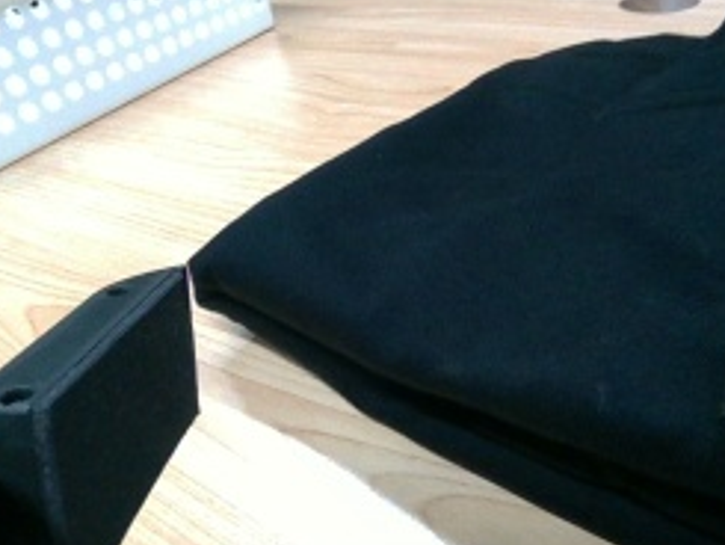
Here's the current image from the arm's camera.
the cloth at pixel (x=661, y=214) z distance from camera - 6 inches.
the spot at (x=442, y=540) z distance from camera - 6 inches.
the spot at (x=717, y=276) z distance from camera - 5 inches.
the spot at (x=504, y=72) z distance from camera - 11 inches.
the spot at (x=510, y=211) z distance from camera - 7 inches.
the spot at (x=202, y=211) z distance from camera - 11 inches.
